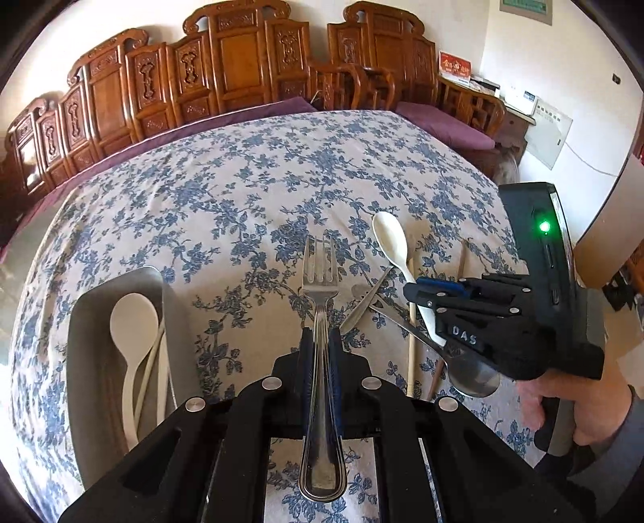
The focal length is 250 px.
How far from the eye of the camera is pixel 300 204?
311 millimetres

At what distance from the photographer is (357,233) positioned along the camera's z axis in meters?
0.281

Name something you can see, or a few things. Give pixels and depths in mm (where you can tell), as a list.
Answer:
- tray (87, 362)
- steel fork (320, 318): 137 mm

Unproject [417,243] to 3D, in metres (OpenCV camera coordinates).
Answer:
(0.113, -0.036, 0.276)

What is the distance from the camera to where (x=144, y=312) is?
182 millimetres

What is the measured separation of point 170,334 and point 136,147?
1168 mm

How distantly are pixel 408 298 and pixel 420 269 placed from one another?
5.1 centimetres

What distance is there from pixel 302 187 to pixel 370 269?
0.164m

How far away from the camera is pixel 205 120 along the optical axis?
0.877 meters

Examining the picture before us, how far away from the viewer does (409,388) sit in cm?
17.5

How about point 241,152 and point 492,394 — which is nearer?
point 492,394

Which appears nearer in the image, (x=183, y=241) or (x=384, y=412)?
(x=384, y=412)

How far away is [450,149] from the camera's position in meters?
0.472

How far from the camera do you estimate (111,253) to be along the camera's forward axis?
0.844ft

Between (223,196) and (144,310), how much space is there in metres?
0.198

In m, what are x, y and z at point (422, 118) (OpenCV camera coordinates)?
(0.432, -0.668, 0.849)

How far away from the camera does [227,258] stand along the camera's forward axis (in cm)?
25.5

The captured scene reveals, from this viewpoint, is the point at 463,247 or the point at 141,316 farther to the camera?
the point at 463,247
